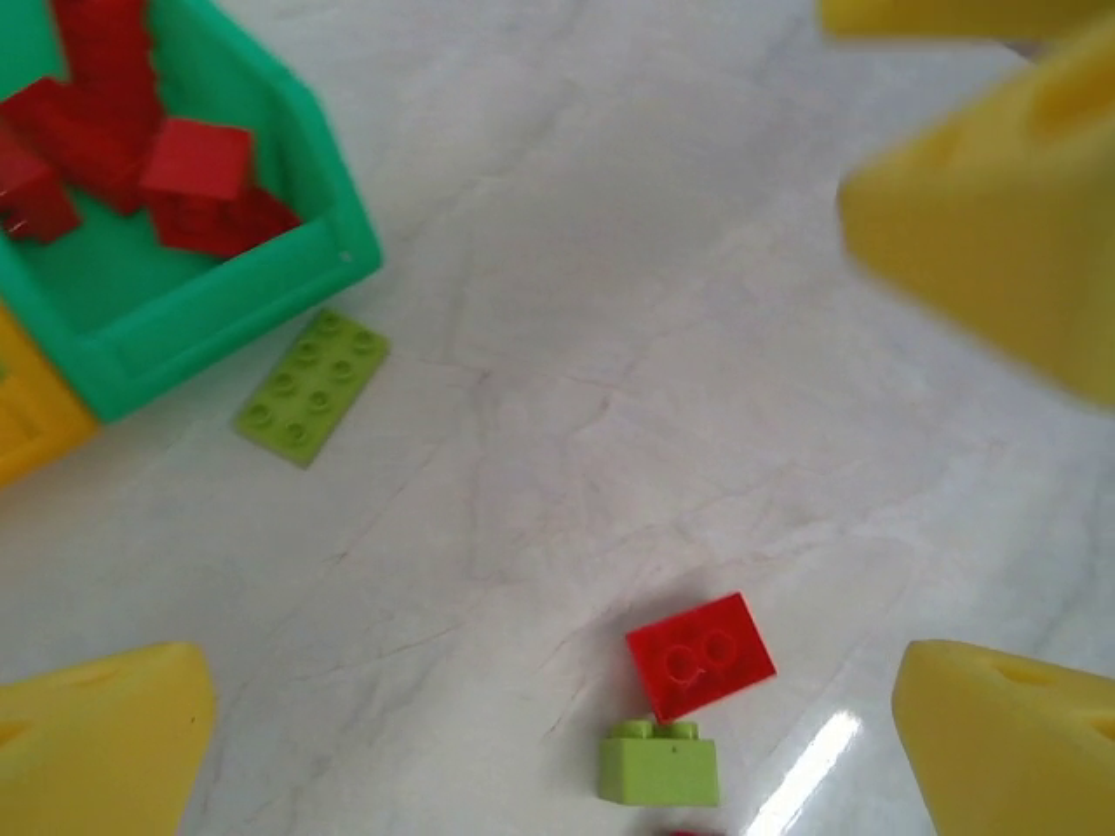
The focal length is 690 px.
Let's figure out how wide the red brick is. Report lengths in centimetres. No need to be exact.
approximately 3 centimeters
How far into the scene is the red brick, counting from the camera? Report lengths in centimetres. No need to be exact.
approximately 24 centimeters
